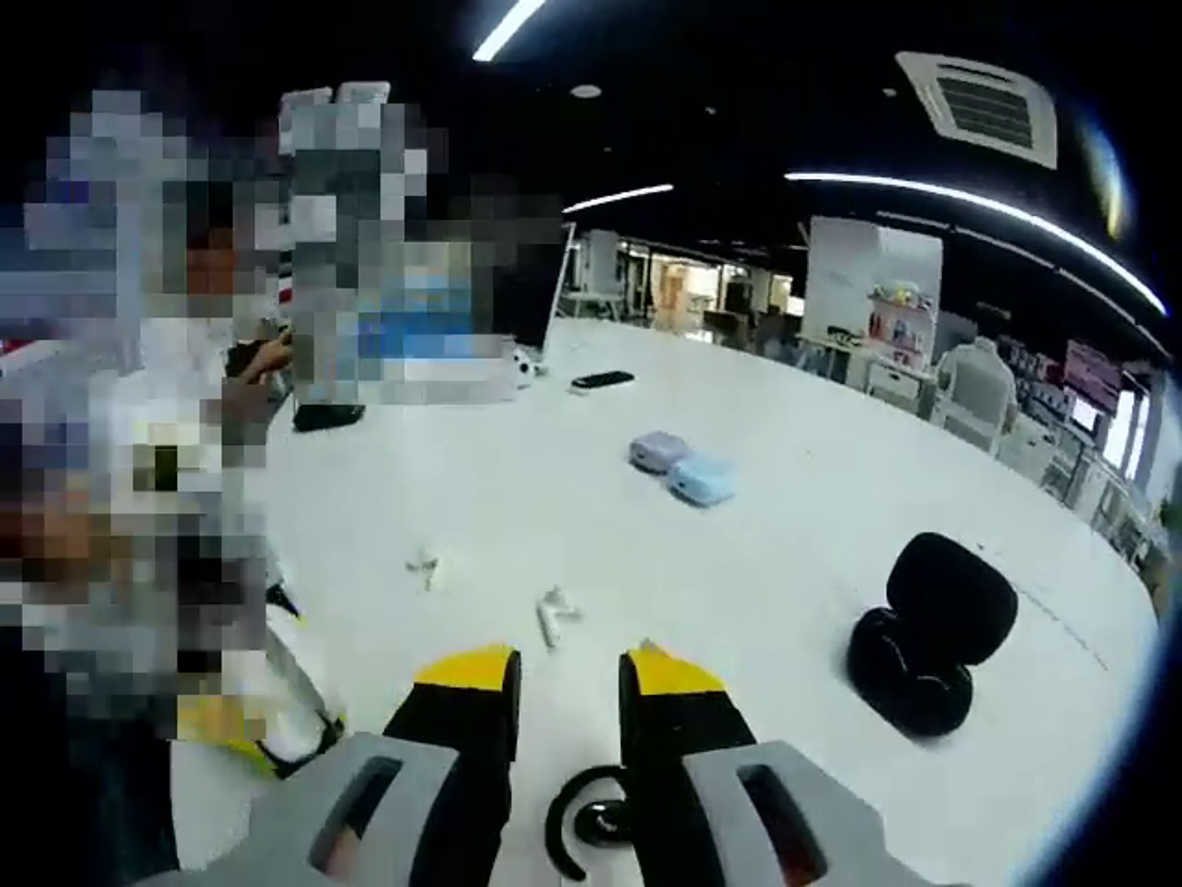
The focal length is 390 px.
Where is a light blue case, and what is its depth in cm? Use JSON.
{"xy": [699, 479], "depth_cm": 28.7}
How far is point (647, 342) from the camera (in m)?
1.037
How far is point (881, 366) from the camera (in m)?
2.003
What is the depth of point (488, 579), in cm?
20.9
